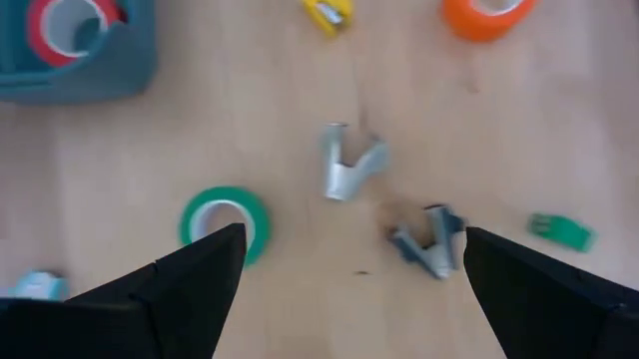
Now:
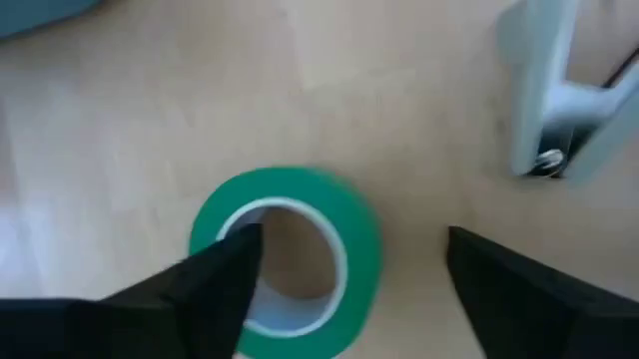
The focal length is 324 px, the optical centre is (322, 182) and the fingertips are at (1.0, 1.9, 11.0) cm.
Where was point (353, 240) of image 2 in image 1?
[258, 220]
